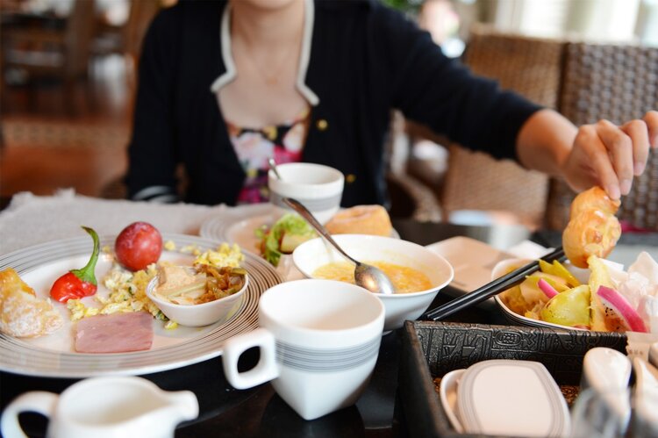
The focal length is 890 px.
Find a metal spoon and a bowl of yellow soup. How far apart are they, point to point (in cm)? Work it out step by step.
Metal spoon: at (361, 269), depth ≈ 82.3 cm
Bowl of yellow soup: at (387, 257), depth ≈ 88.0 cm
Difference in the image plane ≈ 2.9 cm
Depth difference = 88.0 − 82.3 = 5.7 cm
Distance = √(difference in the image plane² + depth difference²) = √(2.9² + 5.7²) = 6.4 cm
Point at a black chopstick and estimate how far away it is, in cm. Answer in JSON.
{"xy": [491, 289], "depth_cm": 80.8}
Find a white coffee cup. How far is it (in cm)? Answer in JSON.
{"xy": [311, 344], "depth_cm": 65.0}
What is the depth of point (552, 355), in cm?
71.2
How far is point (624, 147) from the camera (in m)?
0.918
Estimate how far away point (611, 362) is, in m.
0.657
